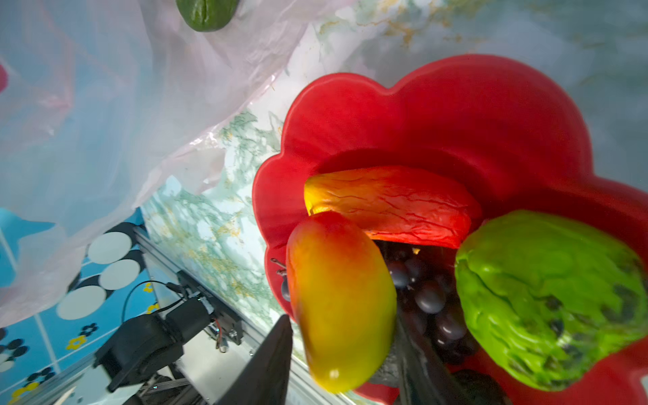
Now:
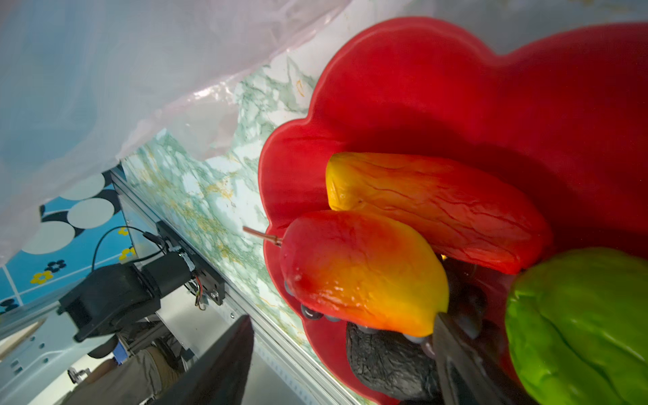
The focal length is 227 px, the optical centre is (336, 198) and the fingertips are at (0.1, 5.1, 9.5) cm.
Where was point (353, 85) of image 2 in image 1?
[310, 124]
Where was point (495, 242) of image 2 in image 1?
[433, 222]
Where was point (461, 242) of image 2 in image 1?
[408, 227]
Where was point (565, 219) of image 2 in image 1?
[490, 195]
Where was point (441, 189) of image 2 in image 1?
[387, 187]
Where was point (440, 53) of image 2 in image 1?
[356, 93]
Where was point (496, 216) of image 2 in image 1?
[428, 200]
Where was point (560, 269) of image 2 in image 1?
[481, 231]
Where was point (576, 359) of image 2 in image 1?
[491, 296]
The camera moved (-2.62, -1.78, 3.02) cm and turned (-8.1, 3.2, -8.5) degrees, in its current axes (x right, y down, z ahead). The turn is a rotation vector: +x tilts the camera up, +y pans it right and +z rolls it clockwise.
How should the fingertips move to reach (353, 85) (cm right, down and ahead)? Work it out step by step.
In image 1: (310, 124)
Lens distortion: small
Without the rotation = (310, 124) rotated by (8.1, -3.2, 8.5) degrees = (310, 82)
Disparity in x = 310 − 353 = -43 px
Pixels from centre = 310 − 336 = -26 px
Depth = (focal length × move right − pixels from centre × move ahead) / disparity = (227 × (-2.62) − (-26) × 3.02) / (-43) = (-594.74 − (-78.52)) / (-43) = -516.22 / (-43) = 12.0 cm
Right of the camera ≈ 0.9 cm
Down from the camera ≈ -5.6 cm
From the fingertips = (right, down, depth) − fingertips = (0.9, -5.6, 12.0) − (0.1, 5.1, 9.5) = (0.8, -10.7, 2.5) cm
Between the fingers? no
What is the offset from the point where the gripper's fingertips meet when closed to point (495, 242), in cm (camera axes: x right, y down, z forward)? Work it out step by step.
In image 1: (433, 222)
Lens distortion: small
Without the rotation = (433, 222) rotated by (8.1, -3.2, 8.5) degrees = (415, 202)
Disparity in x = 415 − 495 = -80 px
Pixels from centre = 415 − 336 = 79 px
Depth = (focal length × move right − pixels from centre × move ahead) / disparity = (227 × (-2.62) − 79 × 3.02) / (-80) = (-594.74 − 238.58) / (-80) = -833.32 / (-80) = 10.4 cm
Right of the camera = (x − centre x) × depth / focal length = (495 − 336) × 10.4 / 227 = 7.3 cm
Down from the camera = (y − centre y) × depth / focal length = (242 − 198) × 10.4 / 227 = 2.0 cm
From the fingertips = (right, down, depth) − fingertips = (7.3, 2.0, 10.4) − (0.1, 5.1, 9.5) = (7.2, -3.1, 0.9) cm
Between the fingers? no
